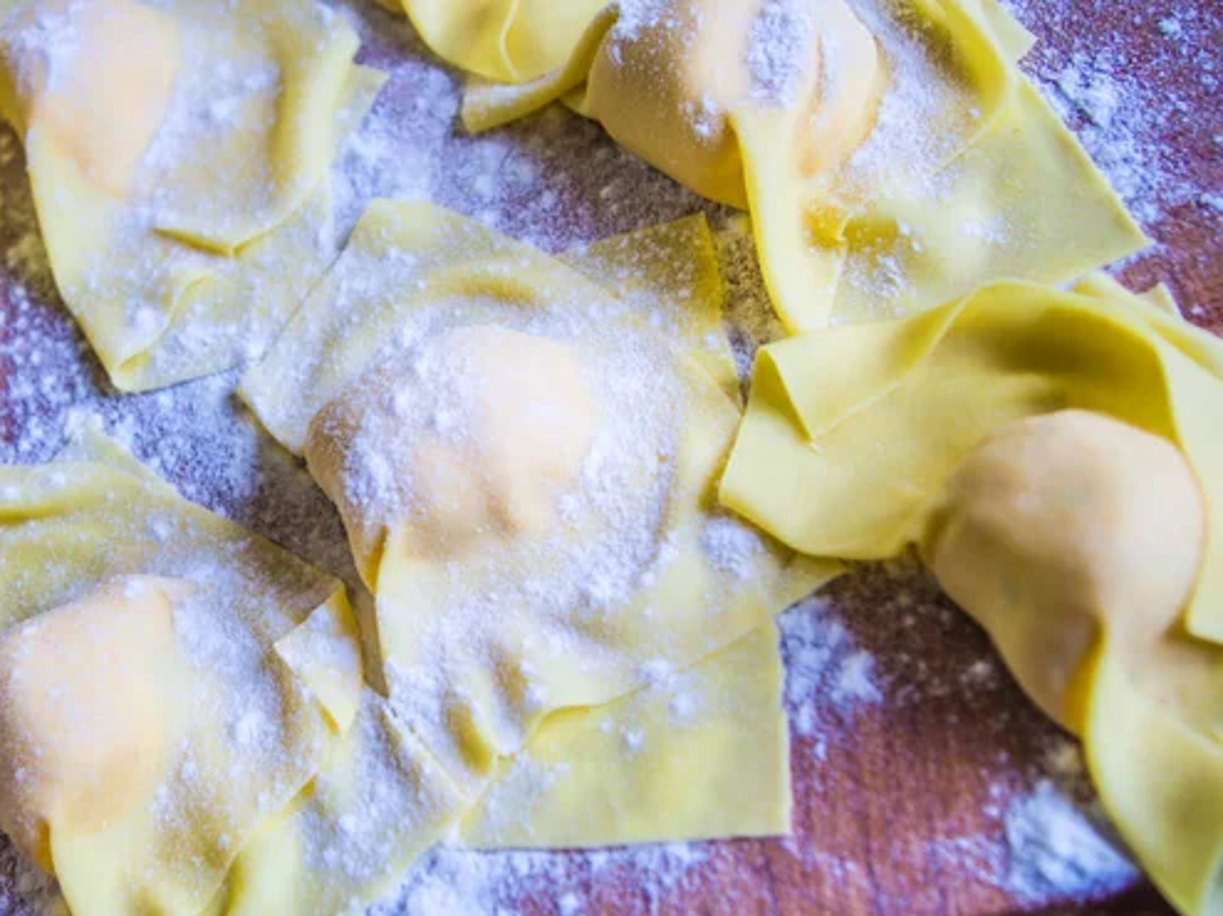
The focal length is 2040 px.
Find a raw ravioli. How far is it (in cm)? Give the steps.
Position in the image: (521, 479)
Edge pixels: (372, 206), (753, 825)
Size in the image = √((753 - 372)² + (825 - 206)²) = 727 px
Real size ≈ 10.5 cm
Depth = focal length × real size / size in the image = 2040 × 10.5 / 727 = 29.5 cm
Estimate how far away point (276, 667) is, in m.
0.30
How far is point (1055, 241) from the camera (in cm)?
29.8
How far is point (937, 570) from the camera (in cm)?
28.1
